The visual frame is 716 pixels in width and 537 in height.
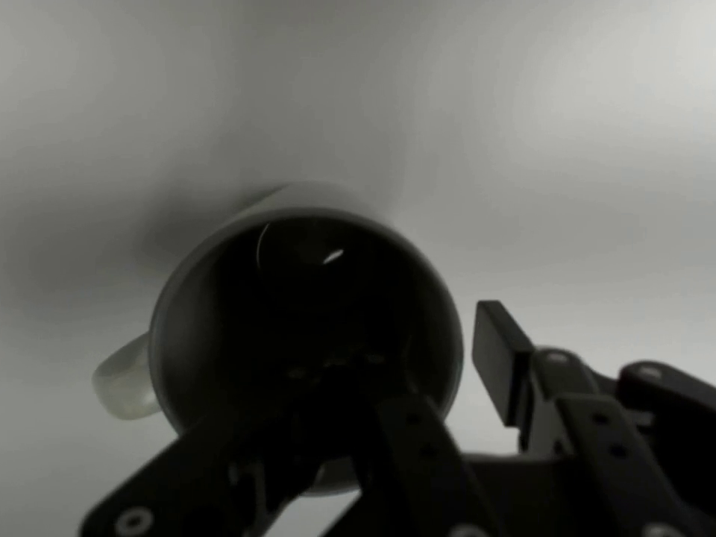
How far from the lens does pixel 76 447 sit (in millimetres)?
282

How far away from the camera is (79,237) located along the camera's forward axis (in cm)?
25.0

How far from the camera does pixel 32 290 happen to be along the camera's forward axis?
0.256 meters

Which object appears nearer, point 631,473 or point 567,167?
point 631,473

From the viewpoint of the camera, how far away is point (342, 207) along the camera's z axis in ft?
0.462

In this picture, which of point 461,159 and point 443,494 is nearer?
point 443,494

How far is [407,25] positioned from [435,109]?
0.036 m

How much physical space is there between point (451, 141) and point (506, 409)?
0.140 metres

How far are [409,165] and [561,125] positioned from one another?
6.9 cm

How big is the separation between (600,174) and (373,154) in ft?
0.344

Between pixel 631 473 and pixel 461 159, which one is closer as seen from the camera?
pixel 631 473

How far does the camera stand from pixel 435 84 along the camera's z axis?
0.240 meters

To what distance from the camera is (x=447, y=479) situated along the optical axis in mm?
81

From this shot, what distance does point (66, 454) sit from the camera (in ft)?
0.928

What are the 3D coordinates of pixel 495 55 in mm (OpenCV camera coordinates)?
(59, -92, 238)

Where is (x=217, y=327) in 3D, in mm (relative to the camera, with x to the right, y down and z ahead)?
(-50, 21, 192)

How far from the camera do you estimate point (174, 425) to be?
13.9 cm

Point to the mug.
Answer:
[454, 320]
